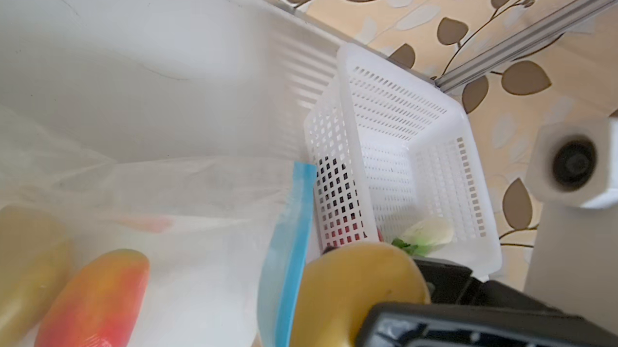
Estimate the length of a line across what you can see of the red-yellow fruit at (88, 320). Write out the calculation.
Real span: about 4.4 cm
Opposite edges: (55, 299), (127, 345)
Span in pixels = sqrt((127 - 55)^2 + (345 - 299)^2) = 85 px
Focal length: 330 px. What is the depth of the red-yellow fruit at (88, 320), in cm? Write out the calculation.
Depth = focal length * real span / span in pixels = 330 * 4.4 / 85 = 17.1 cm
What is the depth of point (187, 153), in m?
0.321
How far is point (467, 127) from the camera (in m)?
0.557
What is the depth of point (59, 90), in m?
0.260
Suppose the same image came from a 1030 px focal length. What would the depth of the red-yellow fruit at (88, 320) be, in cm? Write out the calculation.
Depth = focal length * real span / span in pixels = 1030 * 4.4 / 85 = 53.3 cm
